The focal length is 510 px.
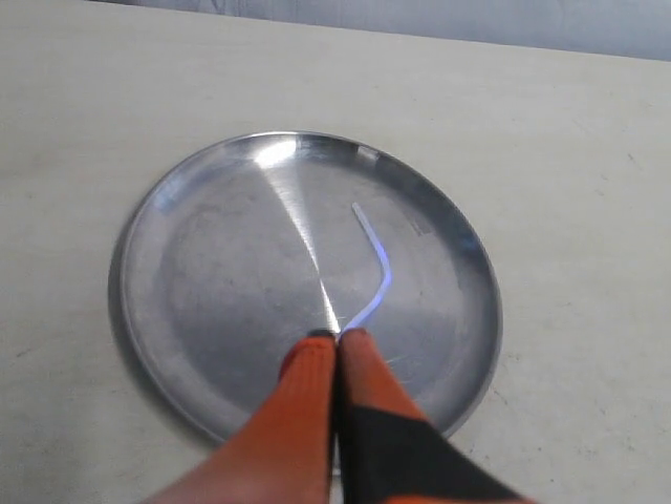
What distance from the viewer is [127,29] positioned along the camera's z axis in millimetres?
488

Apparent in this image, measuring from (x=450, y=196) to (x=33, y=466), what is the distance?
349 mm

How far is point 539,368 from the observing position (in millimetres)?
365

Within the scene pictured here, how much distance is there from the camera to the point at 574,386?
0.362 metres

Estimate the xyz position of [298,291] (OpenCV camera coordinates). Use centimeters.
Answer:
(-2.5, 4.3, 35.7)

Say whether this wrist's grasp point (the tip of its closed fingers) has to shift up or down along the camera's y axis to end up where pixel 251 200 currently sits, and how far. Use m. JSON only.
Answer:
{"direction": "up", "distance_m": 0.054}

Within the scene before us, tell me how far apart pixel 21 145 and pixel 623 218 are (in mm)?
509

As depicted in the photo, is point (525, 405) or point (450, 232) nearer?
point (525, 405)

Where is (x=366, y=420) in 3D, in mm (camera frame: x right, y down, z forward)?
(5, 29, 79)

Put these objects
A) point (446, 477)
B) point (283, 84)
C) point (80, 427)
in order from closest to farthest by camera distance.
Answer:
point (446, 477) < point (80, 427) < point (283, 84)

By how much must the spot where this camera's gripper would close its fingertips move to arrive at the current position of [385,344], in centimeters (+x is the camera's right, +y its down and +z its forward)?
(3.3, 4.6, 22.8)

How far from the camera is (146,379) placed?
0.296 meters

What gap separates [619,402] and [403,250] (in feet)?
0.596

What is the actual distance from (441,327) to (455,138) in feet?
0.709

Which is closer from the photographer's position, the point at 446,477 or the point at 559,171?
the point at 446,477

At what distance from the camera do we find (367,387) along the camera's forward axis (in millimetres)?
89

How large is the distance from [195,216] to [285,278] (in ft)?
0.263

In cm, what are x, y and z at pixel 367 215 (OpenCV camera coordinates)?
(2.7, -1.0, 41.3)

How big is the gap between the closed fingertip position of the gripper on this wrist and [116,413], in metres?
0.213

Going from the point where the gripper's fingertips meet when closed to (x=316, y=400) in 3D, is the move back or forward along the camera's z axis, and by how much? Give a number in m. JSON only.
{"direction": "back", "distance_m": 0.035}

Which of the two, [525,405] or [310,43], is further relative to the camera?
[310,43]

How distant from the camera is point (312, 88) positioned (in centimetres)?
50.4

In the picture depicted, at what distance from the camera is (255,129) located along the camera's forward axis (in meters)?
0.450

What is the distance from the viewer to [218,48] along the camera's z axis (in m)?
0.506

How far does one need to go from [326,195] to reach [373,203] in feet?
0.131

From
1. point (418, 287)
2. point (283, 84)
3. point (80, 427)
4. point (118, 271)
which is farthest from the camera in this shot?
point (283, 84)

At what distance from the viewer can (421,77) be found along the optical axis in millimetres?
558
